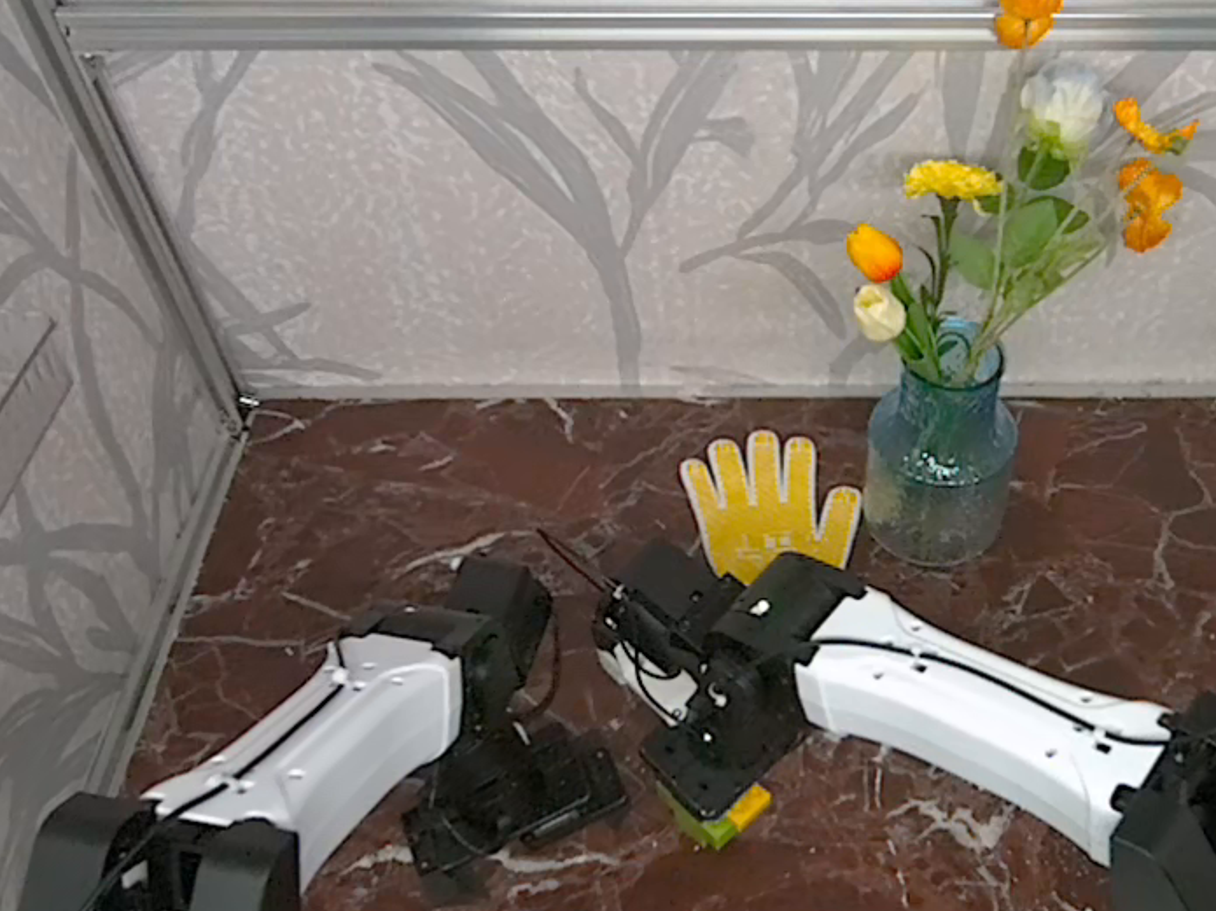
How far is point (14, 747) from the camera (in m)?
0.95
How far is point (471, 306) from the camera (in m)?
1.20
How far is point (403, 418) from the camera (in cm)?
122.9
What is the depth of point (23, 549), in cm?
96.1
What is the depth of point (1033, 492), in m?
1.16
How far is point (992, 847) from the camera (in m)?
0.94
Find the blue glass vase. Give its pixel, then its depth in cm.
(943, 439), 105.6 cm
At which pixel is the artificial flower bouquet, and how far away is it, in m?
(999, 250), 0.968 m
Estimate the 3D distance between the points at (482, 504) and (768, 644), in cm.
57.5
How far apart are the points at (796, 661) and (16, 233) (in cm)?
71.3
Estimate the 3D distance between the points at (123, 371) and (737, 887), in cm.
68.6
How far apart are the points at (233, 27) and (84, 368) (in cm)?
30.4
